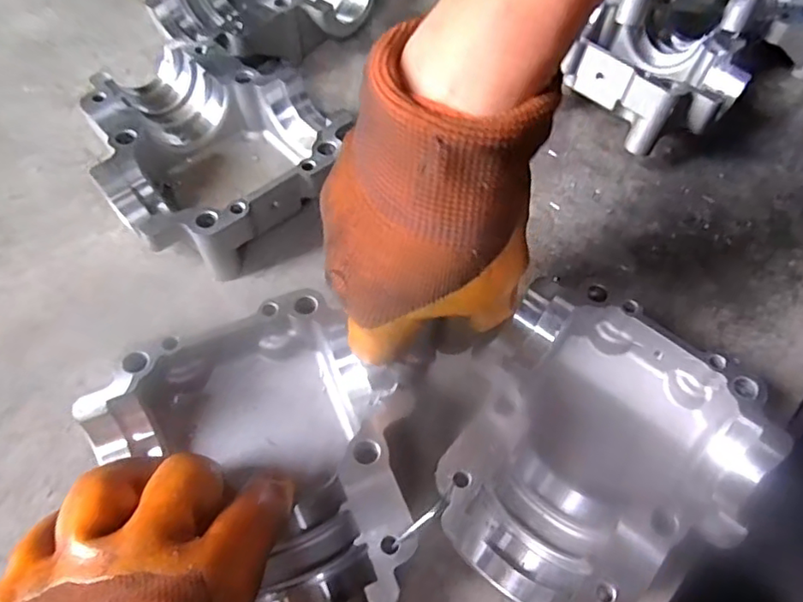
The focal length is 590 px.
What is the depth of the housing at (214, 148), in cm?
35.7
